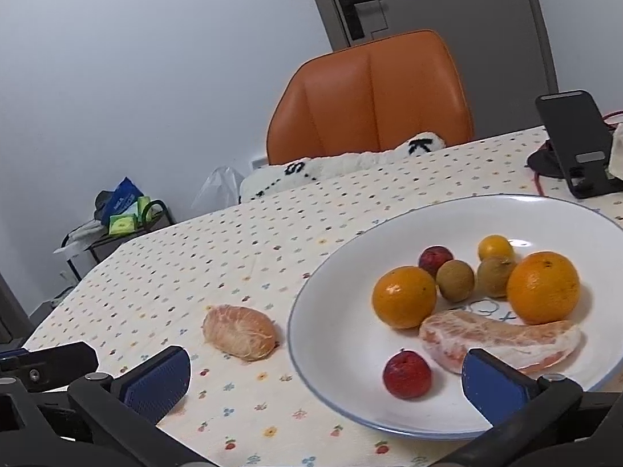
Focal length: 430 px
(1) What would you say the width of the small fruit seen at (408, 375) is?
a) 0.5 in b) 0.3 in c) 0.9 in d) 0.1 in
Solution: c) 0.9 in
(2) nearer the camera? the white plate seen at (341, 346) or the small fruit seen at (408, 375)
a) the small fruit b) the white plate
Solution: a) the small fruit
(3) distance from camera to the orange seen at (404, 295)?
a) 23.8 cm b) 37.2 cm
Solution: a) 23.8 cm
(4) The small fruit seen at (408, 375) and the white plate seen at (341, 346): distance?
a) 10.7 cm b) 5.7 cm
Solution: b) 5.7 cm
